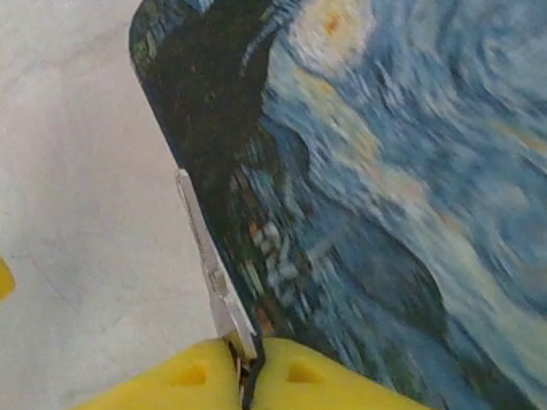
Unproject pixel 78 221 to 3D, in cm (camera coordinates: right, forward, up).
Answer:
(-10.7, 34.4, -0.9)

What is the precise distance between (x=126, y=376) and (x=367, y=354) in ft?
0.670

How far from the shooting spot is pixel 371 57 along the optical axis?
134 millimetres

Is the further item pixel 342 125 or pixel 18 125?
pixel 18 125

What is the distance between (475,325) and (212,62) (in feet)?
0.304

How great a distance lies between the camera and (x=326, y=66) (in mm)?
142

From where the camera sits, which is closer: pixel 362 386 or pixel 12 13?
pixel 362 386

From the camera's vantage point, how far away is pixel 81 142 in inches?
13.57

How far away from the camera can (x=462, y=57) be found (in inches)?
4.73

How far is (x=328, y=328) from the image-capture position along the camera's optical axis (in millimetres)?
141

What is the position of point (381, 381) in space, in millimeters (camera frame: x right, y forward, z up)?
(21, 132, -35)

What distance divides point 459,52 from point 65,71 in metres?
0.291

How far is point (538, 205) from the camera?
112mm

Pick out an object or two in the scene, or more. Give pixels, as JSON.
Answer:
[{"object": "key", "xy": [217, 275]}]

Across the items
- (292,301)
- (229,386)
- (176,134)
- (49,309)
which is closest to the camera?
(229,386)

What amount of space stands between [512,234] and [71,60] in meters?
0.303

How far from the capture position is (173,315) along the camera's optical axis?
289 mm

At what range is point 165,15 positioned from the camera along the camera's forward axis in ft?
0.593
